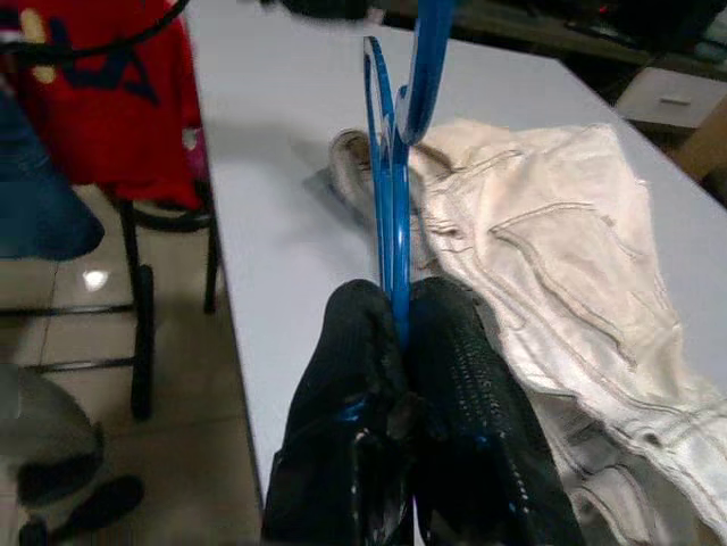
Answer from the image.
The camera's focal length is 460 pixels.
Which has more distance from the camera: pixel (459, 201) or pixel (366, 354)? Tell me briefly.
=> pixel (459, 201)
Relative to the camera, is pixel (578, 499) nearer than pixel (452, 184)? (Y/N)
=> Y
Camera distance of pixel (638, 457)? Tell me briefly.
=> That's 24.5 cm.
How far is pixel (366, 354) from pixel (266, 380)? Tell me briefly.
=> Around 23.6 cm.
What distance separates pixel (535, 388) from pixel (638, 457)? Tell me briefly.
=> Best guess: 6.1 cm.
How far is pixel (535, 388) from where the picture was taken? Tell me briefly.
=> It's roughly 26.8 cm from the lens.
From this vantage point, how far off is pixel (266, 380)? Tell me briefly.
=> That's 28.7 cm.
